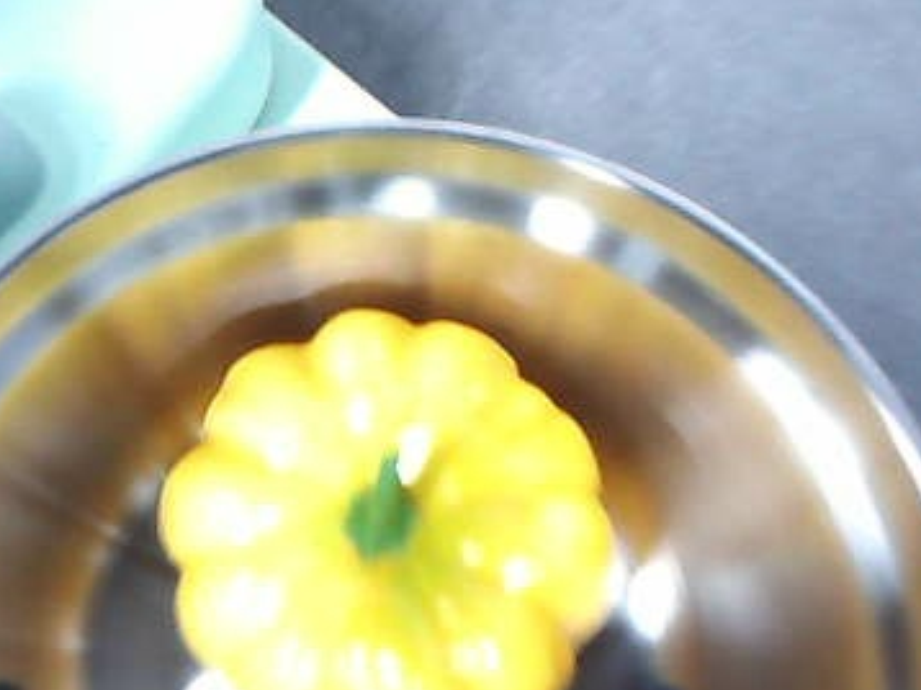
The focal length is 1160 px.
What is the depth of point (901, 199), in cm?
30.0
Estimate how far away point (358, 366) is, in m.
0.189
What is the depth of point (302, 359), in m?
0.194
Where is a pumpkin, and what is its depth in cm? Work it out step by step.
Location: (392, 536)
Edges: (185, 642), (585, 442)
Apparent size = sqrt((585 - 185)**2 + (642 - 442)**2) = 447 px
Actual size ~ 7.4 cm
Distance = focal length * actual size / apparent size = 1160 * 7.4 / 447 = 19.2 cm
